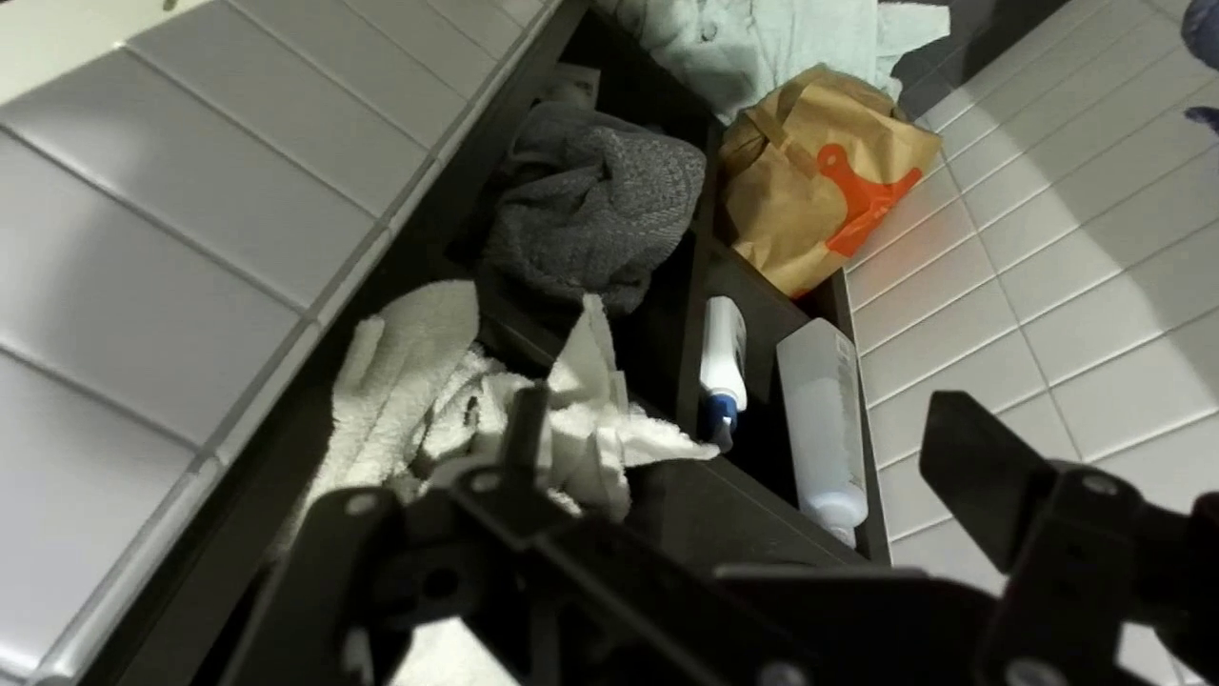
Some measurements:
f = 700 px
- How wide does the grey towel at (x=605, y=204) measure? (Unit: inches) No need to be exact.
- Close to 6 inches.
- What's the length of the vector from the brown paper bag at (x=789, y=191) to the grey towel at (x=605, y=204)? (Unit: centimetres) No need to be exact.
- 24 centimetres
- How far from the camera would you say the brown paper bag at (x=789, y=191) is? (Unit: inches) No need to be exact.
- Looks like 27 inches.
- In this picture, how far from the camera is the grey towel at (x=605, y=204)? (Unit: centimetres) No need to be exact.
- It's 52 centimetres away.
